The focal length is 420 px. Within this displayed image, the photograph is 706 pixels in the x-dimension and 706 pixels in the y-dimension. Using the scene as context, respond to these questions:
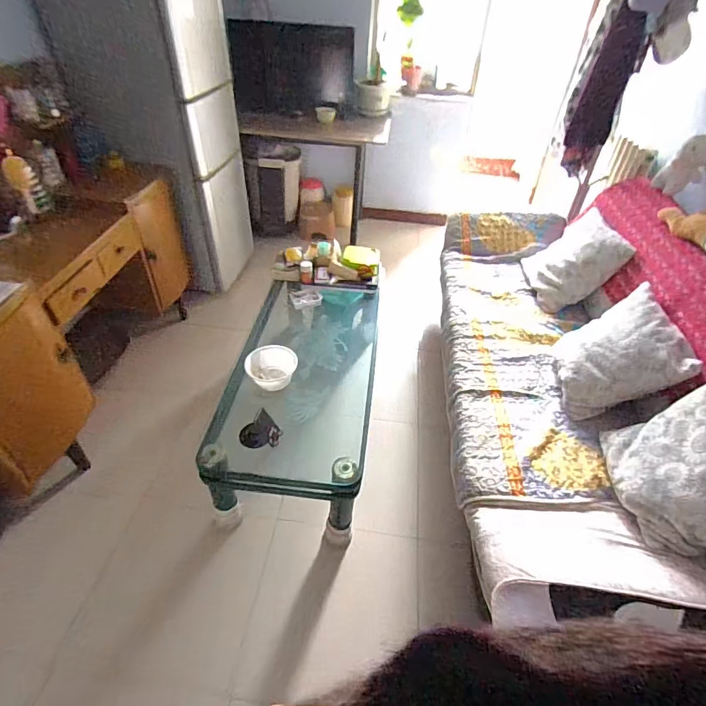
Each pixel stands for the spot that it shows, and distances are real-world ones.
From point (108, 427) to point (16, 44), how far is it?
1.595 meters

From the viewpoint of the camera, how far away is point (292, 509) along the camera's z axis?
1.490 m

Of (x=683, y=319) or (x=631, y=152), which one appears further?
(x=631, y=152)

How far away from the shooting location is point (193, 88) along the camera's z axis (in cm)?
191.8

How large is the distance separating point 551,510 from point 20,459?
1729 mm

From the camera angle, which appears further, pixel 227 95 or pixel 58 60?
pixel 227 95

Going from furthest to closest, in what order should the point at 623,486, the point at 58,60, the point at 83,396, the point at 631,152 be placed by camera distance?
the point at 631,152, the point at 58,60, the point at 83,396, the point at 623,486

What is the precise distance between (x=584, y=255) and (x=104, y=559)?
7.287ft

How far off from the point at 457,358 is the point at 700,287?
0.824 meters

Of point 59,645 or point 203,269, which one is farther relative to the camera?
point 203,269

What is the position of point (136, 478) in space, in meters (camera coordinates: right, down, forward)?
(-0.893, 0.519, 1.746)

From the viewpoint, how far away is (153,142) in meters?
2.107

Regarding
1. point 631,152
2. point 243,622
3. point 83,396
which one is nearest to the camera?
point 243,622

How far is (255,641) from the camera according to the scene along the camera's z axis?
1347 millimetres

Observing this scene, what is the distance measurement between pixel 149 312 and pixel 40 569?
1236 mm

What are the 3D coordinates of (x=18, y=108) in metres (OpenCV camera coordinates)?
(-1.352, -0.988, 1.713)

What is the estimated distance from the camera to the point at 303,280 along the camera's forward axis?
194.3 cm

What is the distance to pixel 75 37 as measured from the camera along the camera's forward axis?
1.825 m

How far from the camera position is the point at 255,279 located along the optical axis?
2.774m

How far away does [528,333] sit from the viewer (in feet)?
6.019

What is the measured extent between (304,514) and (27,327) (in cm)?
110.4

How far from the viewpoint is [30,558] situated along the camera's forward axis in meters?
1.398

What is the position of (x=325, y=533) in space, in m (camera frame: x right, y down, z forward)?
(-0.096, 0.624, 1.460)
